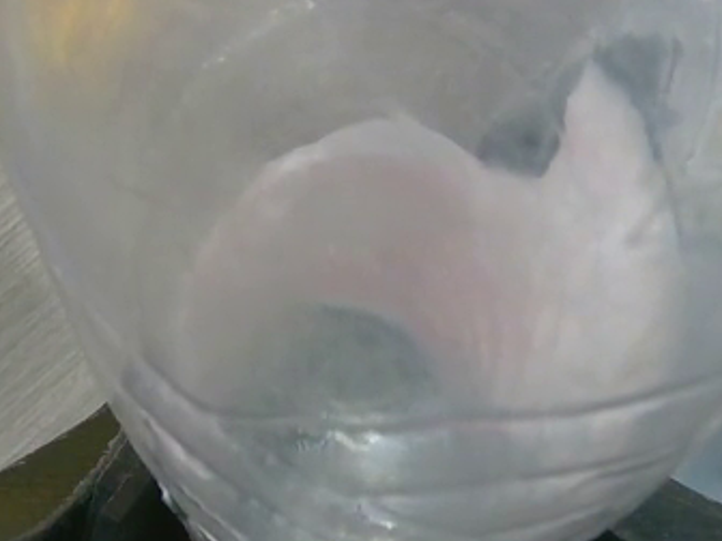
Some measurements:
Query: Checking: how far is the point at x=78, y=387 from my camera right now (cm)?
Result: around 42.4 centimeters
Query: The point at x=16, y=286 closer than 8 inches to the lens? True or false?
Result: false
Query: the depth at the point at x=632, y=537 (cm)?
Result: around 7.1 centimeters
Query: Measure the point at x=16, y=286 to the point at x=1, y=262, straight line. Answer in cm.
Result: around 1.4 centimeters
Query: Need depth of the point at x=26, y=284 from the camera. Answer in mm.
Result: around 417 millimeters
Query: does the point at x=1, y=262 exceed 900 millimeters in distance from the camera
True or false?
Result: false
